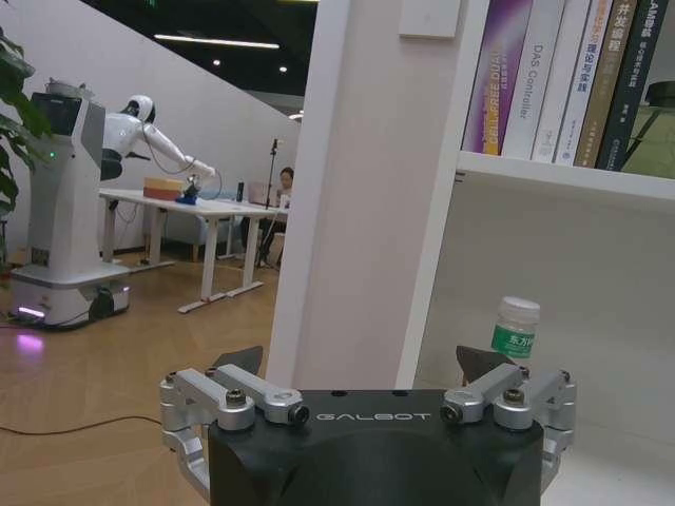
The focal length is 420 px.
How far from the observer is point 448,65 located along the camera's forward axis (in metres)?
0.626

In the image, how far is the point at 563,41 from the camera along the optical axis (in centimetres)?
41.7

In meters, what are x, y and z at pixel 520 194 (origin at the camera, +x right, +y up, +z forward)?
(0.269, 0.093, 0.611)

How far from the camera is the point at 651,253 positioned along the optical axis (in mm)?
578

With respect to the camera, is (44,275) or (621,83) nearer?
(621,83)

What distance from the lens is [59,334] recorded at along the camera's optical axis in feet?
7.450

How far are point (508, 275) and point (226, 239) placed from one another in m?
4.531

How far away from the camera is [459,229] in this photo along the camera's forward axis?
0.642m

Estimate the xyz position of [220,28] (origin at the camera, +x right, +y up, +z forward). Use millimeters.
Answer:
(-1727, 3360, 6060)

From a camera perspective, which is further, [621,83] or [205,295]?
[205,295]

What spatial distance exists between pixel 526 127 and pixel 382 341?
0.410 metres

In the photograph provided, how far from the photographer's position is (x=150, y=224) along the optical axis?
4363 millimetres

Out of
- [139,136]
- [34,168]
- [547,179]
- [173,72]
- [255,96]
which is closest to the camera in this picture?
[547,179]

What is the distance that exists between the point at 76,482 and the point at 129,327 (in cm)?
132.1

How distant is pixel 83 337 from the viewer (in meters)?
2.290

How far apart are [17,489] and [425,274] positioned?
4.942 ft

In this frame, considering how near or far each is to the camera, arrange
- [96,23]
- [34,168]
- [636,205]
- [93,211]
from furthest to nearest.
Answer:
1. [96,23]
2. [93,211]
3. [34,168]
4. [636,205]

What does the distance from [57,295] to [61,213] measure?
446 mm

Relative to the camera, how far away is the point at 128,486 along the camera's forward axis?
4.321ft

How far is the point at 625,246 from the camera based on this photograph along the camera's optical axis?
1.920ft

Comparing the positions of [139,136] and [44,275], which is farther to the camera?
[139,136]

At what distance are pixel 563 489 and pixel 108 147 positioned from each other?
2794 millimetres

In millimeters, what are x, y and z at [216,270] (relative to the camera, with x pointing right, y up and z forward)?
(-1243, -135, 4232)
